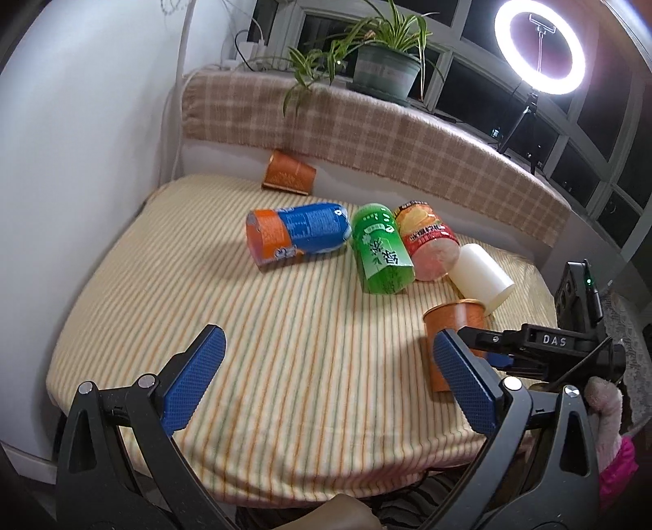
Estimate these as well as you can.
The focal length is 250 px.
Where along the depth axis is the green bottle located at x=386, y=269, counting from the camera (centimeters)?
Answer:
roughly 27.1 cm
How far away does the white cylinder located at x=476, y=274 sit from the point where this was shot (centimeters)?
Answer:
roughly 30.1 cm
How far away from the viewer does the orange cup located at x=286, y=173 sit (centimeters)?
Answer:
roughly 39.7 cm
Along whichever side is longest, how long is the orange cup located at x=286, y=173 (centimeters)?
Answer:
roughly 8.2 cm
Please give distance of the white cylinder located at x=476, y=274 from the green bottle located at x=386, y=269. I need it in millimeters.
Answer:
roughly 144 mm
